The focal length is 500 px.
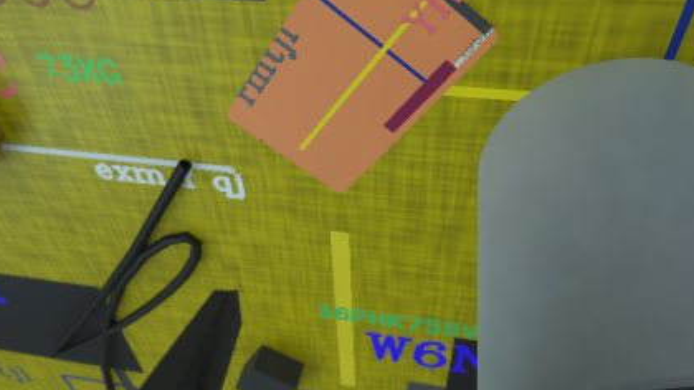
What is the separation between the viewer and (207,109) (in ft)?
0.619

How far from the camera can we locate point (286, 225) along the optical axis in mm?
220

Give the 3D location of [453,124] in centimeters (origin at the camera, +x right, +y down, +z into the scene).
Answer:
(3.7, -2.4, 17.2)

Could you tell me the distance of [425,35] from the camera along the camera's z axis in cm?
15.3

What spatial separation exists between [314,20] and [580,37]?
80 mm

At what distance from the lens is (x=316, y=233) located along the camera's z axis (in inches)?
8.64

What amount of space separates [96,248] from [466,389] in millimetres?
209

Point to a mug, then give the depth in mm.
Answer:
(661,285), 85 mm

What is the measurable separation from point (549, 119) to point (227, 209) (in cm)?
13.8

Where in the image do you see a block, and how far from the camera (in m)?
[270,375], 0.275 m

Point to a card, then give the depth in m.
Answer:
[359,58], 0.162 m

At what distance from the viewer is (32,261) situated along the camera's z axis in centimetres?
27.7

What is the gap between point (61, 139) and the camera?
213 mm

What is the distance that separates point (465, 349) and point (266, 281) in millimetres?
105

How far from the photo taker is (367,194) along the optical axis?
0.199 meters

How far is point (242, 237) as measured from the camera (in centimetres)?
23.0

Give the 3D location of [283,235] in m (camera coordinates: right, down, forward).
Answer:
(-0.028, 0.018, 0.224)
